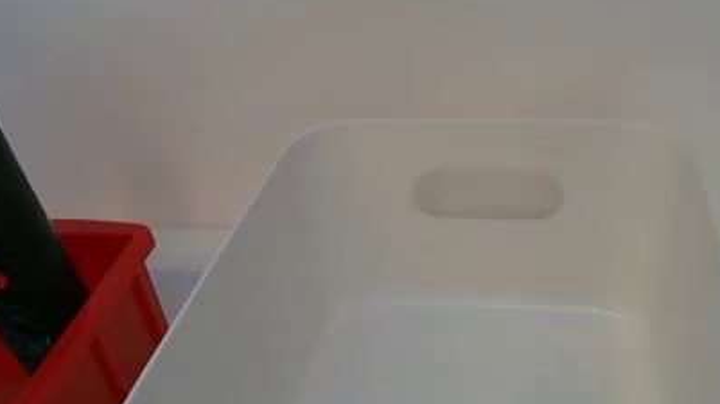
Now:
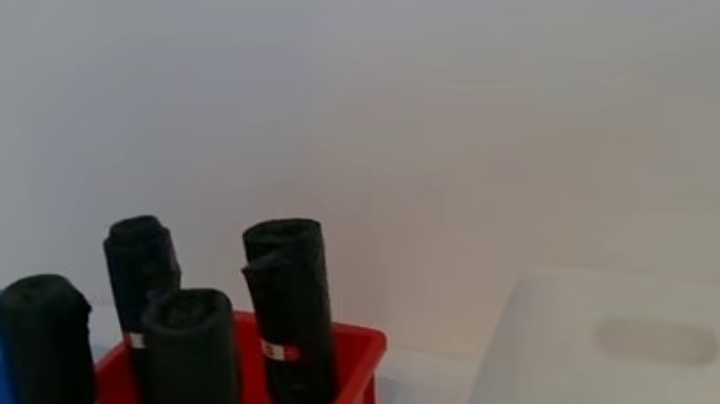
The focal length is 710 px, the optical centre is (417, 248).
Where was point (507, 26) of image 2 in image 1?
out of view
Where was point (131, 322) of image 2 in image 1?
out of view
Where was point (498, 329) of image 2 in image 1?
[250, 215]
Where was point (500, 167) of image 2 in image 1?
out of view
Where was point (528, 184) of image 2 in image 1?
[313, 5]
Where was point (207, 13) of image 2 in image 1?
out of view
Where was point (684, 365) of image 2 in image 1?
[521, 220]
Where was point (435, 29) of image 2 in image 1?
out of view
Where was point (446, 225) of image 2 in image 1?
[226, 72]
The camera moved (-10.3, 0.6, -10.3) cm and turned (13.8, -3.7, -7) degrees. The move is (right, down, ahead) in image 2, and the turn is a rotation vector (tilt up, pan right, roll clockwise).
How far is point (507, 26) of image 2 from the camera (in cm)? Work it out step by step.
Same point in image 1: out of view, so can't triangulate
Depth: about 48.3 cm
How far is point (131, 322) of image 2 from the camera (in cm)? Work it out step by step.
Same point in image 1: out of view, so can't triangulate
Depth: about 43.9 cm
